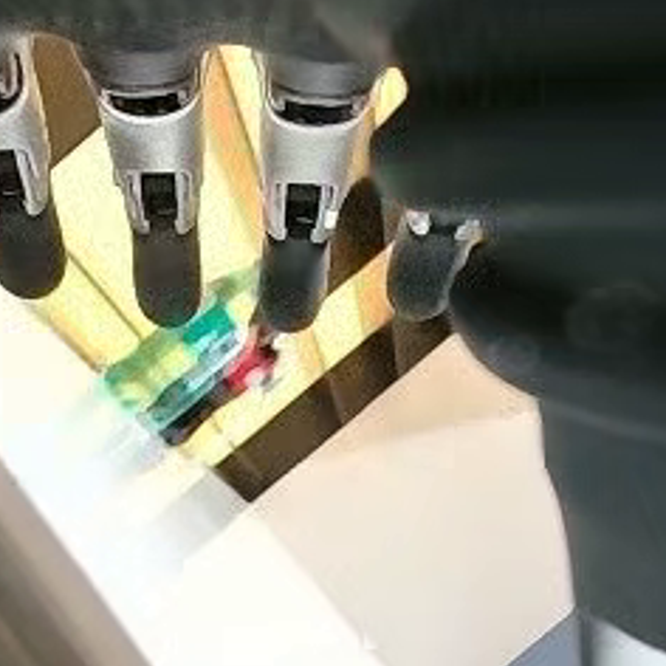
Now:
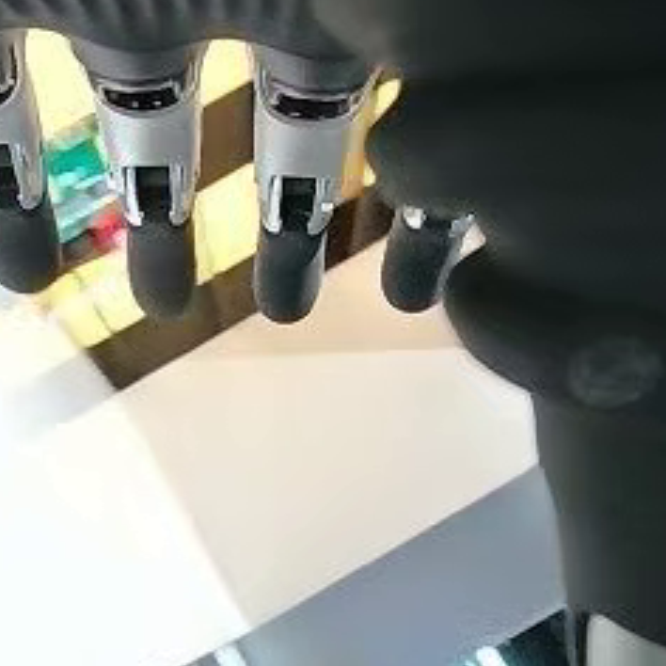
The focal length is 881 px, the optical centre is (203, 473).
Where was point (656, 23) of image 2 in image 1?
on the gripper
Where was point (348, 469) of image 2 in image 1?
[494, 544]
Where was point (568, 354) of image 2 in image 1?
on the gripper
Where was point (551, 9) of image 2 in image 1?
on the gripper
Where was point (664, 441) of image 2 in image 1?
on the gripper
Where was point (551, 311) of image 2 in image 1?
on the gripper
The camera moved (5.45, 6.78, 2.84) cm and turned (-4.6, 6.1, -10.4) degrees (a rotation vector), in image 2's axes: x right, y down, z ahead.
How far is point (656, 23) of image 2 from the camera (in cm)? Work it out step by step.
In image 1: it moves with the camera, so can't triangulate
Depth ≈ 5.5 cm
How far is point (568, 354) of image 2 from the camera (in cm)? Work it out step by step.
In image 1: it moves with the camera, so can't triangulate
Depth ≈ 7.3 cm
